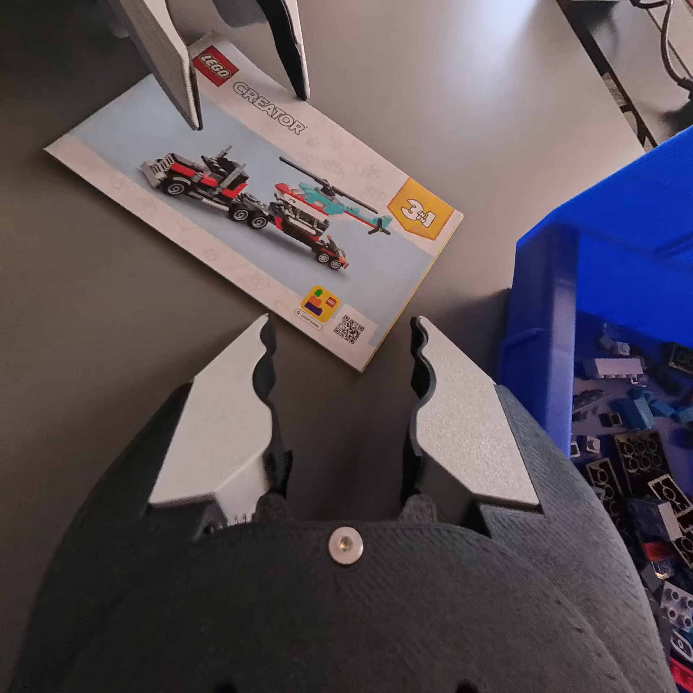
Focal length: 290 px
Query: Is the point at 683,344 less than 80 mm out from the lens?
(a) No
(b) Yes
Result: a
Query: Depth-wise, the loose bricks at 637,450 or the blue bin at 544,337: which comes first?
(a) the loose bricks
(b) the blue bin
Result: b
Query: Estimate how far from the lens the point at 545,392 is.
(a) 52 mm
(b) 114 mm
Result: b
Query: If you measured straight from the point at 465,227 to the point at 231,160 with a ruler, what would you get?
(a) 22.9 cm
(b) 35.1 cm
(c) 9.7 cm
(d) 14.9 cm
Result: d
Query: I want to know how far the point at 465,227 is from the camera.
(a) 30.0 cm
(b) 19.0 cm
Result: b
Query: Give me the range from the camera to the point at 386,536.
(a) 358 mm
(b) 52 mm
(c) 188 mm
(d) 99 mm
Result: b
